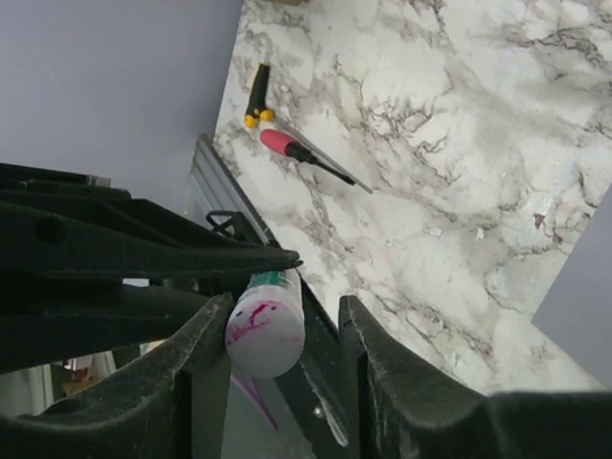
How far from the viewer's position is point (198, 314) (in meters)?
0.123

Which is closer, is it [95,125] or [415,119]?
[415,119]

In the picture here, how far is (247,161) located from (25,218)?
0.535m

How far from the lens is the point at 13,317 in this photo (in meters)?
0.145

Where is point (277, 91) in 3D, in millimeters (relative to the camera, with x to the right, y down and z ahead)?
(-33, -160, 597)

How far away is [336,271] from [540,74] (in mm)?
261

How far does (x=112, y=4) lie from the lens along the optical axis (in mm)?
656

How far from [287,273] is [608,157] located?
0.206 m

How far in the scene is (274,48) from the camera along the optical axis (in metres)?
0.602

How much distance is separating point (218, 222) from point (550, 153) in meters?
0.515

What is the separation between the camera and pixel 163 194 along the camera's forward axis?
85.6cm

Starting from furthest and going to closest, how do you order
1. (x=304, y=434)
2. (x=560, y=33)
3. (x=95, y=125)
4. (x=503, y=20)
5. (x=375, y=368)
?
(x=95, y=125), (x=304, y=434), (x=503, y=20), (x=560, y=33), (x=375, y=368)

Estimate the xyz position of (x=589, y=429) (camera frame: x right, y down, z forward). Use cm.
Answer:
(1.8, 1.3, 3.2)

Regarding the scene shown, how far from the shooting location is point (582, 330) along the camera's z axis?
0.948 feet

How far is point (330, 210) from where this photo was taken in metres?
0.507

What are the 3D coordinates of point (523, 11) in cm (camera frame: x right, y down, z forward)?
(13.7, -13.7, 32.0)

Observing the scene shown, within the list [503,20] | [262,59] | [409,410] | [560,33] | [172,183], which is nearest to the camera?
[409,410]

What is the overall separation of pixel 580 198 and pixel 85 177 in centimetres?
26.0

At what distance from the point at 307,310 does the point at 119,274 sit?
40.1 centimetres

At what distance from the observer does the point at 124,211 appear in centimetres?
20.5

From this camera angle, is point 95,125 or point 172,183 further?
point 172,183

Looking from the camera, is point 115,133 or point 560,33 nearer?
point 560,33

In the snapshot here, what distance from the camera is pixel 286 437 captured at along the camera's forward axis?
58.5 centimetres
